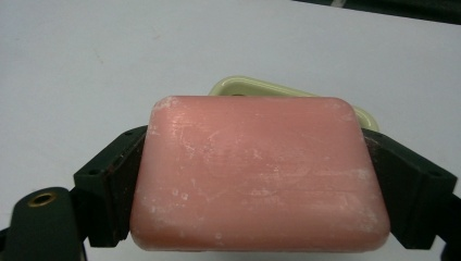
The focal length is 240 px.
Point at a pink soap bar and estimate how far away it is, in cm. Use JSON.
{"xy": [258, 182], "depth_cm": 6.8}
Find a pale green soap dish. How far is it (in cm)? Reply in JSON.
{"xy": [234, 85], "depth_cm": 19.1}
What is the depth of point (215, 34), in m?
0.281
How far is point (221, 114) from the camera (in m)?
0.081
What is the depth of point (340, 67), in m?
0.230
